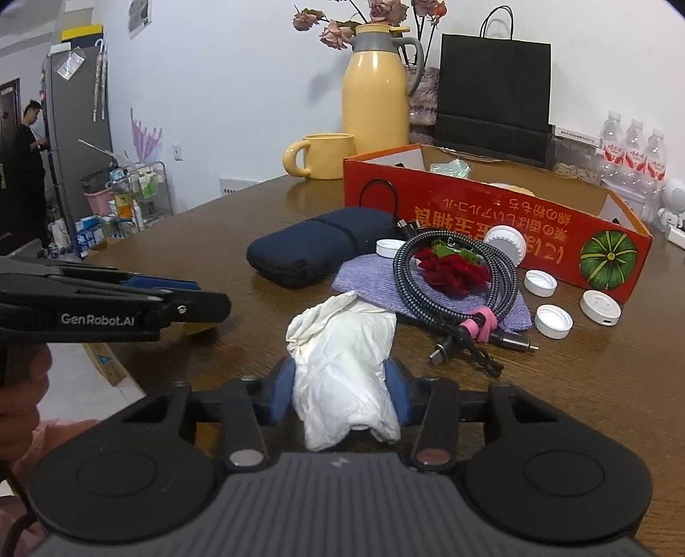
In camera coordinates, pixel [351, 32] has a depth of 54.0cm.
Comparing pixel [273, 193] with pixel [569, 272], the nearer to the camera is pixel [569, 272].
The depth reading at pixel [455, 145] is 62.7cm.
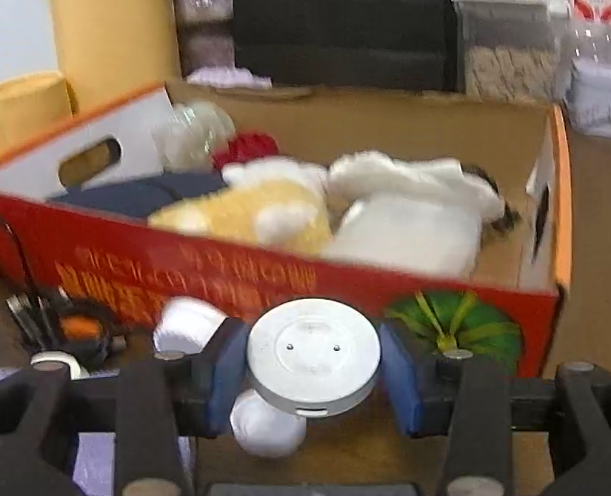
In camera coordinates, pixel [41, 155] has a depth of 34.3cm.
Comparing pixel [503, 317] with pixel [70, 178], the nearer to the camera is pixel [503, 317].
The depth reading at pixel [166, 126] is 45.7cm.
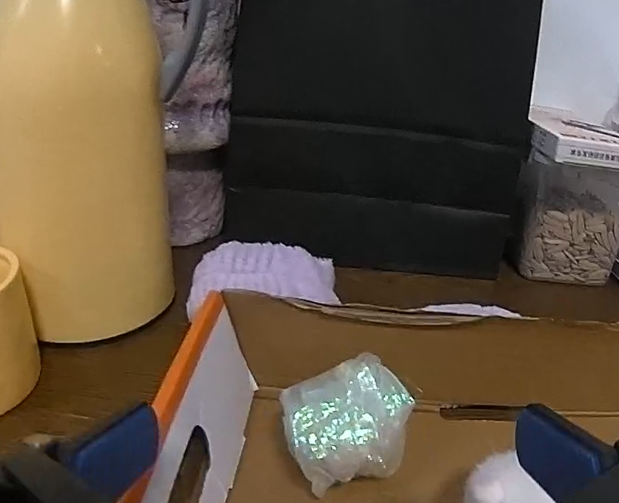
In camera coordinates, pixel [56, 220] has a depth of 32.1cm.
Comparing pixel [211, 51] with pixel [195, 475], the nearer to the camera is pixel [195, 475].
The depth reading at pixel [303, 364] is 30.8cm.
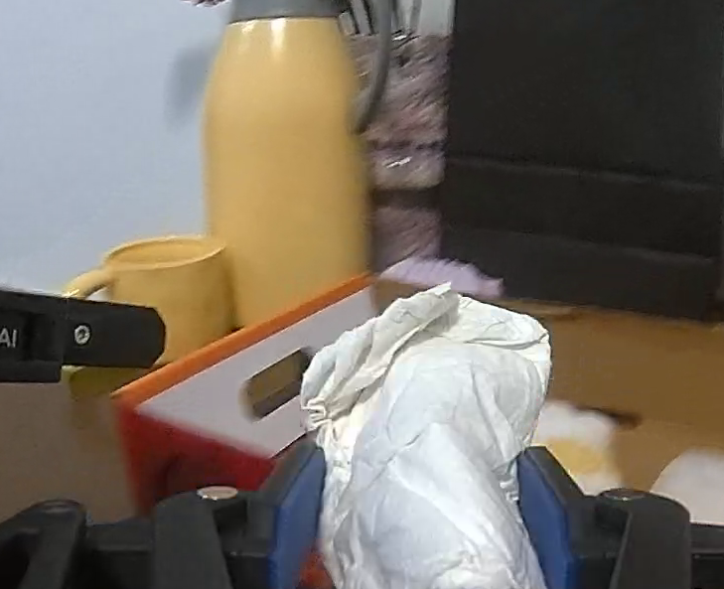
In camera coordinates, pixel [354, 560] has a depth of 11.7cm.
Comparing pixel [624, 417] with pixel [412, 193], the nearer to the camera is pixel [624, 417].
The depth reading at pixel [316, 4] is 55.8cm.
